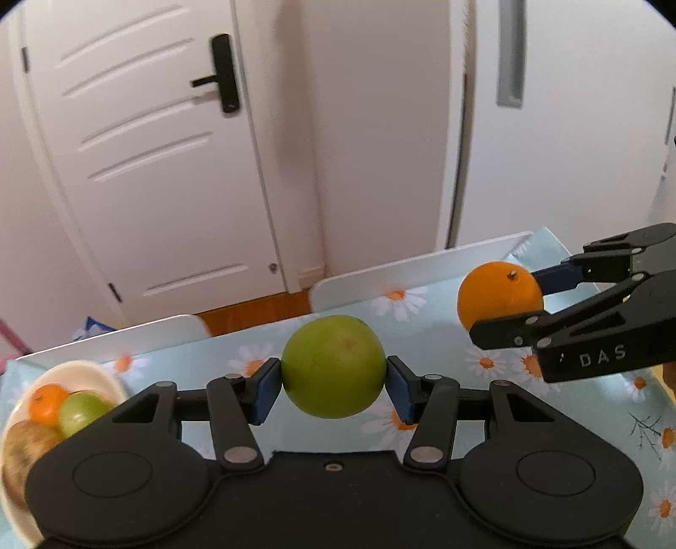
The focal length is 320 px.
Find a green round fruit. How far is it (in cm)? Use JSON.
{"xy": [334, 359], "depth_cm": 12.2}
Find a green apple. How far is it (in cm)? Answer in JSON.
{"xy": [83, 406], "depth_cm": 17.4}
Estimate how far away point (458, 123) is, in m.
0.283
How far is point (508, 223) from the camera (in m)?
0.401
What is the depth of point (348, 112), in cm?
56.5
